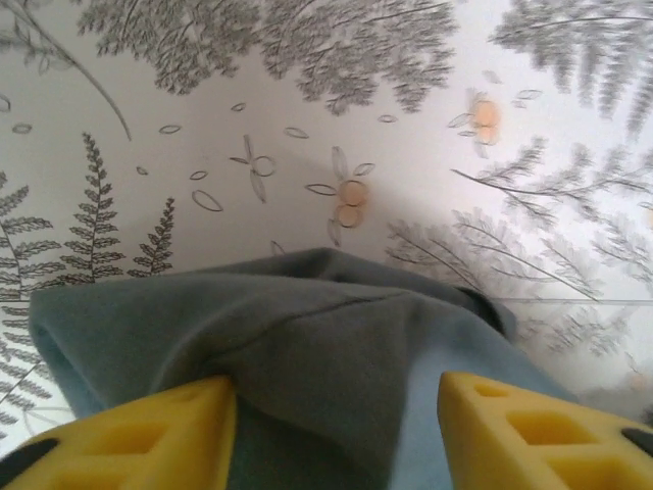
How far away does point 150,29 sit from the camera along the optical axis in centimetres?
11.4

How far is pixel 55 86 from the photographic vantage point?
0.11 meters

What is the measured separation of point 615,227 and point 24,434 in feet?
0.76

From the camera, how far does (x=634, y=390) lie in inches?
7.39

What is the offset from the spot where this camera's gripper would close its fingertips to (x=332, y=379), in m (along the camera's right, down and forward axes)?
(-0.001, -0.002, 0.003)

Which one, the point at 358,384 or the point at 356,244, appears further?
the point at 356,244

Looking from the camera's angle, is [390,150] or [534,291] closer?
[390,150]

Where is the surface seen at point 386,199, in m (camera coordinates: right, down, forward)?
(0.020, -0.016, 0.141)

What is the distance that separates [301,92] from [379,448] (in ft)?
0.35

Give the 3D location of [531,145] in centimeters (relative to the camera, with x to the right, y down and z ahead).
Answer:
(8.0, -4.0, 15.8)

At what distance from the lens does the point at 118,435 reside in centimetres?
7.0

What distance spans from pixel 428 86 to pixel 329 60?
0.123 ft

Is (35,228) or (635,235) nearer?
(35,228)

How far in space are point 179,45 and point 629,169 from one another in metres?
0.19

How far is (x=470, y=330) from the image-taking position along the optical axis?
12.6 centimetres

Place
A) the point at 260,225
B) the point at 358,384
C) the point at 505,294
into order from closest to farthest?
the point at 358,384 → the point at 260,225 → the point at 505,294

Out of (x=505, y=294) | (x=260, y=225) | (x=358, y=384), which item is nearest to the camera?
(x=358, y=384)

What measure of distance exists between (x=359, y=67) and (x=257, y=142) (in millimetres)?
44

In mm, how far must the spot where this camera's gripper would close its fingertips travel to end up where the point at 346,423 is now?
10

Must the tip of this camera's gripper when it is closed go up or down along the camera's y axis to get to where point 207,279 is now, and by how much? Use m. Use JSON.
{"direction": "up", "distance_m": 0.025}

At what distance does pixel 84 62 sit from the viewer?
4.32 inches

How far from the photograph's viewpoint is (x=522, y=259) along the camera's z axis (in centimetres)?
16.1

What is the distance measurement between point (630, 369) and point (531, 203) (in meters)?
0.10

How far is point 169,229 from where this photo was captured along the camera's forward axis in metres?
0.12

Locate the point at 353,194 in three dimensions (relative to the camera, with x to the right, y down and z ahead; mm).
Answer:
(8, -18, 137)

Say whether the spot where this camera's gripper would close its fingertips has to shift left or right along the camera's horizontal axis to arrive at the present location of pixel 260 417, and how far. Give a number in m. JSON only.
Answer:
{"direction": "left", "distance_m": 0.018}

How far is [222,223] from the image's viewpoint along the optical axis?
0.409ft
